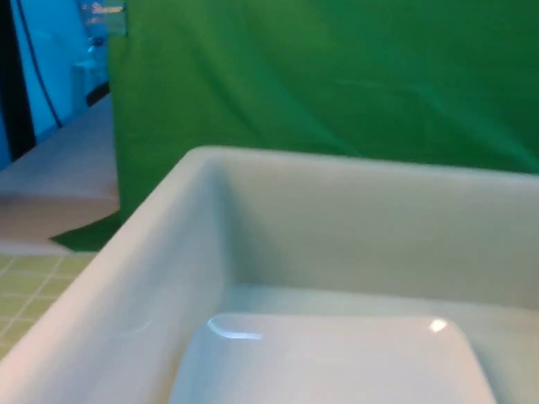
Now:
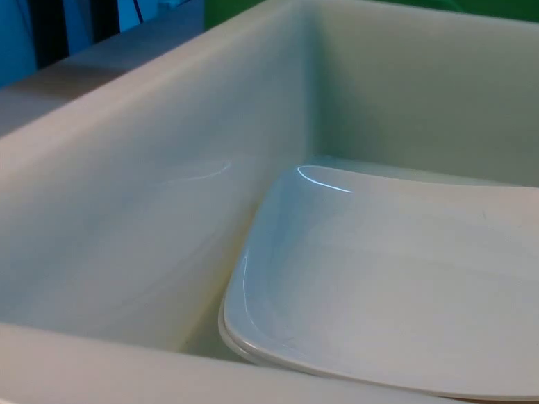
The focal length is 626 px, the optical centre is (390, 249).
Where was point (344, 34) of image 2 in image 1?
[250, 182]
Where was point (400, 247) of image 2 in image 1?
[305, 387]
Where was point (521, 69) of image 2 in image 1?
[409, 208]
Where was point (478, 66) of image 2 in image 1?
[372, 206]
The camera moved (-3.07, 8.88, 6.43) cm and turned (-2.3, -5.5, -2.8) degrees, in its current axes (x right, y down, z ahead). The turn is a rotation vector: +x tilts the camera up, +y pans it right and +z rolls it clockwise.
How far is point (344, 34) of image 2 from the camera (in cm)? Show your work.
In image 1: (250, 182)
Lens distortion: small
Without the rotation = (250, 182) rotated by (2.3, 5.5, 2.8) degrees = (315, 153)
Shift in y = 153 − 34 = 119 px
Pixels from centre = 153 − 249 = -96 px
Depth = (focal length × move down − pixels from centre × move ahead) / shift = (626 × 8.88 − (-96) × 6.43) / 119 = (5558.88 − (-617.28)) / 119 = 6176.16 / 119 = 51.9 cm
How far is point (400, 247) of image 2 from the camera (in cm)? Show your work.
In image 1: (305, 387)
Lens distortion: small
Without the rotation = (305, 387) rotated by (2.3, 5.5, 2.8) degrees = (360, 357)
Shift in y = 357 − 247 = 110 px
Pixels from centre = 357 − 249 = 108 px
Depth = (focal length × move down − pixels from centre × move ahead) / shift = (626 × 8.88 − 108 × 6.43) / 110 = (5558.88 − 694.44) / 110 = 4864.44 / 110 = 44.2 cm
